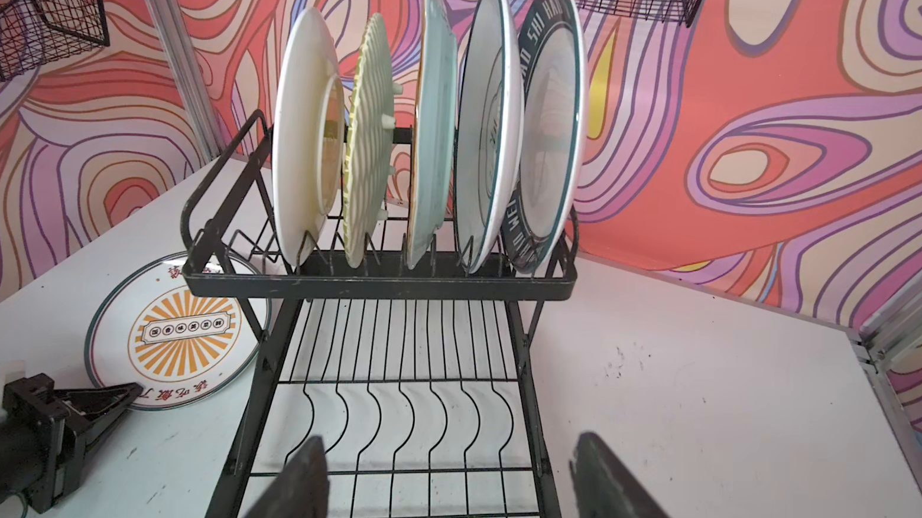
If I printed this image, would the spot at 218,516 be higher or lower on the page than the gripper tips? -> The spot at 218,516 is lower in the image.
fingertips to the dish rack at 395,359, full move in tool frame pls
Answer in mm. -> The gripper should go 55 millimeters to the left, 256 millimeters down and 298 millimeters forward.
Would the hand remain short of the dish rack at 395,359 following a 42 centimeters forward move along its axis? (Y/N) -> N
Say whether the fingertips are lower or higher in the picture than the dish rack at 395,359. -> In the picture, the fingertips appear lower than the dish rack at 395,359.
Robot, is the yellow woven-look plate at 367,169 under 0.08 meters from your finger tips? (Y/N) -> N
